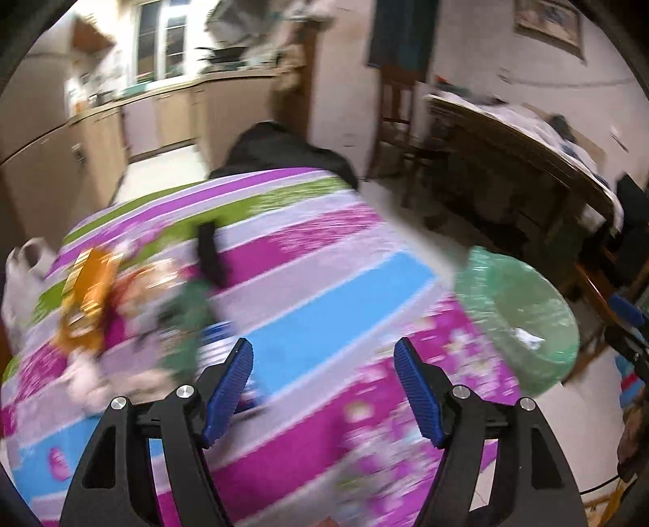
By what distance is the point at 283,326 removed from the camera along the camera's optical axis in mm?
227

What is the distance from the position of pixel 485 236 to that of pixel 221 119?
1.651m

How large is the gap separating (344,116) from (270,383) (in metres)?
1.633

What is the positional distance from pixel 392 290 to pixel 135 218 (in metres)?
0.425

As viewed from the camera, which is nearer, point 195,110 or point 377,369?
point 377,369

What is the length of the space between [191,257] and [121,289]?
0.102 m

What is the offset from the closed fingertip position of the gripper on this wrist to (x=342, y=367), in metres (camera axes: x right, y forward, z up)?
(0.017, 0.074, -0.043)

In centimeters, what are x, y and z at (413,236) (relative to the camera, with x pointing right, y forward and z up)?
(49.3, 129.9, 22.4)

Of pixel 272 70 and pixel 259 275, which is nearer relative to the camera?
pixel 259 275

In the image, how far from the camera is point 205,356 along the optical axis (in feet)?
0.517

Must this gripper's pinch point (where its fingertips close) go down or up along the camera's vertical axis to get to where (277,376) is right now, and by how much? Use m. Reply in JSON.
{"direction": "down", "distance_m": 0.047}

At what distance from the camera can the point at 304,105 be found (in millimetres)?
1220

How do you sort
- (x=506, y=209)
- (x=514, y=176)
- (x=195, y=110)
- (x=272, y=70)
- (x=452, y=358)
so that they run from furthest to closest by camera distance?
(x=195, y=110) → (x=272, y=70) → (x=506, y=209) → (x=514, y=176) → (x=452, y=358)

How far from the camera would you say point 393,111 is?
1.436m

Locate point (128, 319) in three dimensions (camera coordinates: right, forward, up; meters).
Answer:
(-0.210, 0.205, -0.046)

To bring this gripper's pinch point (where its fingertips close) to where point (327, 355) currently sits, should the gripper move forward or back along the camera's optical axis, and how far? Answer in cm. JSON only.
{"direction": "forward", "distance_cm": 8.1}

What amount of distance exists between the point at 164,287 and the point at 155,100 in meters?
2.938

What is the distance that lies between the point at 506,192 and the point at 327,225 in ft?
3.856

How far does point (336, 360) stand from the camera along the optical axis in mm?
208

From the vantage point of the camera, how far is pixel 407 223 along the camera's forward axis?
139.0 centimetres

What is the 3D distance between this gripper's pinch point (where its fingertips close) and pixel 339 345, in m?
0.094

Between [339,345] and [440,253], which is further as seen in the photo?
[440,253]

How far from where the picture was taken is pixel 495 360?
0.710 ft

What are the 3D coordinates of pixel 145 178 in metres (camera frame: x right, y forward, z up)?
(-1.586, 1.663, 0.872)

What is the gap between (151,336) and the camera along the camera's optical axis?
198mm

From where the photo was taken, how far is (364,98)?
1.328m

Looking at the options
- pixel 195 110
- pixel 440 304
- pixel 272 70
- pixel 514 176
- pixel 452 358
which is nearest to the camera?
pixel 452 358
